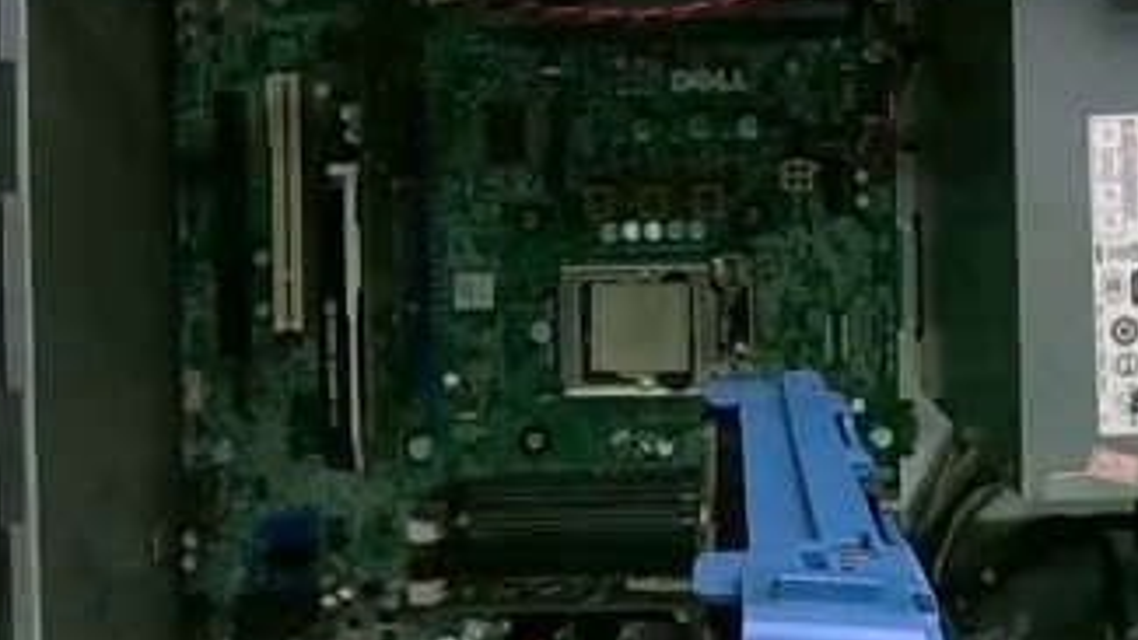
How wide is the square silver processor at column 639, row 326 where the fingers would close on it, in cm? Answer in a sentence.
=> The real width of the square silver processor at column 639, row 326 is roughly 5.1 cm.
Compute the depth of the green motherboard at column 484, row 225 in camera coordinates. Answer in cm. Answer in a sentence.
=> Measured from the camera, the green motherboard at column 484, row 225 is 46.8 cm away.
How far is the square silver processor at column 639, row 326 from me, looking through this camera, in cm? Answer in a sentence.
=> The square silver processor at column 639, row 326 is at a depth of 46.3 cm.
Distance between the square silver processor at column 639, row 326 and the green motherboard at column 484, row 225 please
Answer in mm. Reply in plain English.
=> Straight-line distance, the square silver processor at column 639, row 326 to the green motherboard at column 484, row 225: 62 mm.
